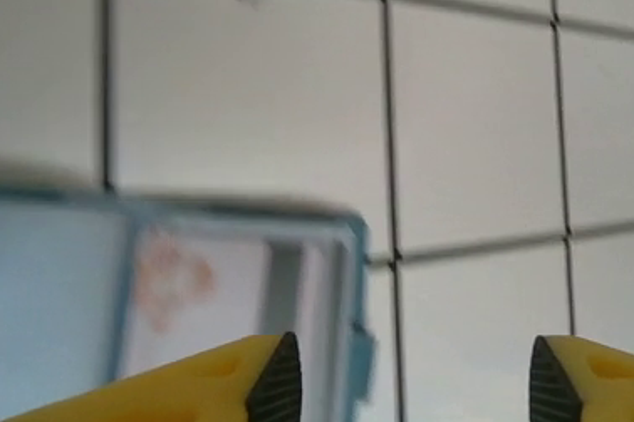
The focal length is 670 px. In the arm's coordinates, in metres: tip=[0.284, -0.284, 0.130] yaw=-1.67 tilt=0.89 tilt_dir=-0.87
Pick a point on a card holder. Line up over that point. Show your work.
Card holder: pixel (24, 288)
Going straight down, the gripper lands at: (137, 289)
Offset right in the image ≈ -0.027 m
Offset up in the image ≈ 0.001 m
Image right, in the arm's axes = (cos(yaw), sin(yaw)) = (cos(-1.67), sin(-1.67)) = (-0.099, -0.995)
Image up, in the arm's axes = (-sin(yaw), cos(yaw)) = (0.995, -0.099)
Move = offset right × image right + offset up × image up = -0.027 × (-0.099, -0.995) + 0.001 × (0.995, -0.099) = (0.004, 0.027) m
Target = tip + move = (0.284, -0.284) + (0.004, 0.027) = (0.288, -0.257) m
Length of the move = √(0.004² + 0.027²) = 0.027 m
Lined up to begin with (within 0.02 m)? 0.027 ≥ 0.02, so no
